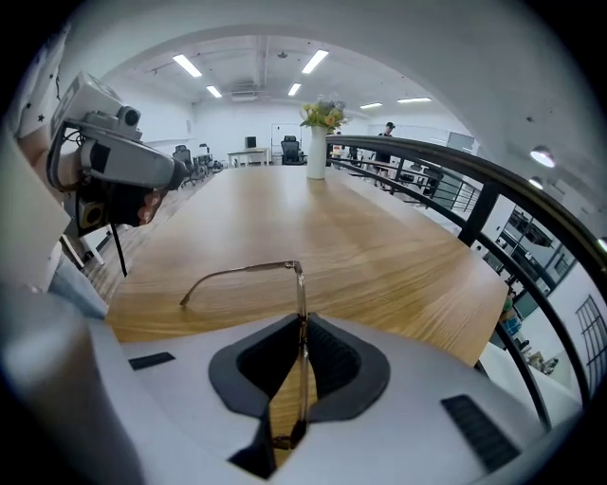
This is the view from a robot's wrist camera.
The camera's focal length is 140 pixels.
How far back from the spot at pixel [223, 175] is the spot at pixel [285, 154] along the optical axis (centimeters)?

281.3 centimetres

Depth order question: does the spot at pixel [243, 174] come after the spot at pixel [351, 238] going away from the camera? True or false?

true

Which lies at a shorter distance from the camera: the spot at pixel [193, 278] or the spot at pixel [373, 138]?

the spot at pixel [193, 278]

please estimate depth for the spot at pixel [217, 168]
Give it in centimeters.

429.1 centimetres

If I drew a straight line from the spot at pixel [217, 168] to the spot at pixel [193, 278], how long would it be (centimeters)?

574.3 centimetres

